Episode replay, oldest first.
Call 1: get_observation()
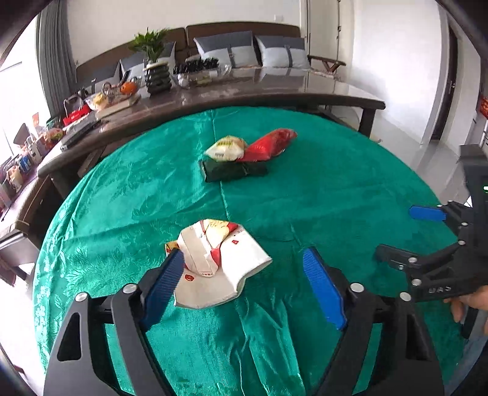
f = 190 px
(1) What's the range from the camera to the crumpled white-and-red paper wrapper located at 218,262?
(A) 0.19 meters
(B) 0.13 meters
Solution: B
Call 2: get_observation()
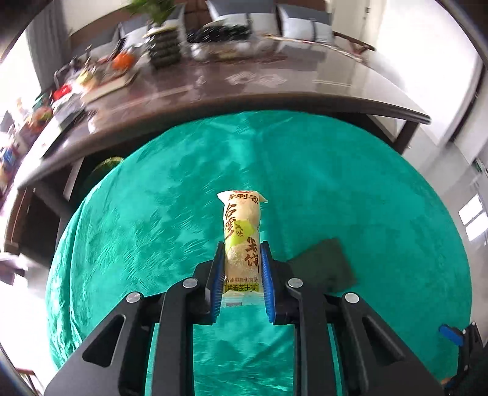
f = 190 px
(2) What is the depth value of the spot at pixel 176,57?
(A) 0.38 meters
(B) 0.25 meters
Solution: A
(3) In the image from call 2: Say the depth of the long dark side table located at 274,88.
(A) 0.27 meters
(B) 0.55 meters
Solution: A
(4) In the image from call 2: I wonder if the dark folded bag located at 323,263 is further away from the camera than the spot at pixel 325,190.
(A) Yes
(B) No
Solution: B
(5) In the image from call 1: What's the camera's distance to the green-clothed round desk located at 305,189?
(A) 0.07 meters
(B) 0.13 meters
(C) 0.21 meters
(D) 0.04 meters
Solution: C
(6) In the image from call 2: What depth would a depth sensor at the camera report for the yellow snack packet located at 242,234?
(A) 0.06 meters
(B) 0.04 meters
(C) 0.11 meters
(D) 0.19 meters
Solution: C
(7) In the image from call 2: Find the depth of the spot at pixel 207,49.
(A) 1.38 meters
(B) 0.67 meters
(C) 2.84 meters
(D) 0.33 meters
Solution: D
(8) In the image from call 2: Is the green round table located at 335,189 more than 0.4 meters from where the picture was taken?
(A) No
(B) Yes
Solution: A
